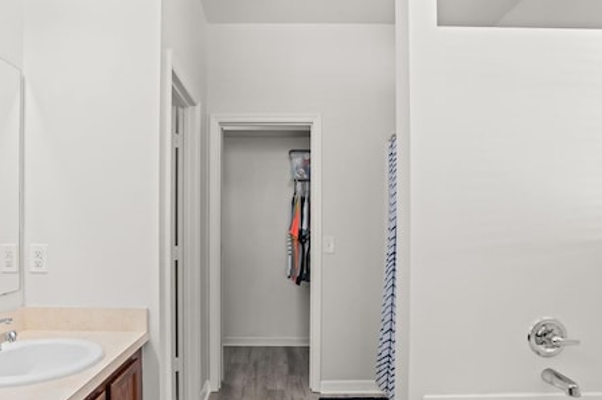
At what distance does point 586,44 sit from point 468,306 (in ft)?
3.90

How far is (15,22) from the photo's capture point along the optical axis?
2.00m

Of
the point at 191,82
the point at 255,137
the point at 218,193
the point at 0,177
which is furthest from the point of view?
the point at 255,137

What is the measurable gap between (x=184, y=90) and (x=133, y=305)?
127cm

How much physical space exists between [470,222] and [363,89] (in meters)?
1.88

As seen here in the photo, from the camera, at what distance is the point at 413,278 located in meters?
1.97

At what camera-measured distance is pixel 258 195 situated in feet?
15.8

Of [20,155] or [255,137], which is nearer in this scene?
[20,155]

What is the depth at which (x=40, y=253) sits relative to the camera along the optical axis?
2.00 metres

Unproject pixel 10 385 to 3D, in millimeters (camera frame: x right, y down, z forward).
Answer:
(-835, 533, 1269)

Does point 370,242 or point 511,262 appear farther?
point 370,242

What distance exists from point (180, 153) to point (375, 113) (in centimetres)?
149

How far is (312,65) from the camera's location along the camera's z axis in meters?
3.60

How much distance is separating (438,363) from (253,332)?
10.2 feet

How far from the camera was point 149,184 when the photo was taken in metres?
2.02

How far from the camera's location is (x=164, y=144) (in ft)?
6.93

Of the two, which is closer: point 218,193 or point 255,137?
point 218,193

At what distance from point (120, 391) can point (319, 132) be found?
236 cm

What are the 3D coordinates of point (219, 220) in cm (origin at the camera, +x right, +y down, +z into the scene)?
(-61, 16, 346)

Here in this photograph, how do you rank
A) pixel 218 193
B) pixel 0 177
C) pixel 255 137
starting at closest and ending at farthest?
1. pixel 0 177
2. pixel 218 193
3. pixel 255 137

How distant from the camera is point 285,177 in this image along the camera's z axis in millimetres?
4833

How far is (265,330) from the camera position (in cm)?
478

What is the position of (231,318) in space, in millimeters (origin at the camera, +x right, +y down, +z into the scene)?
(-720, 1235, 4762)
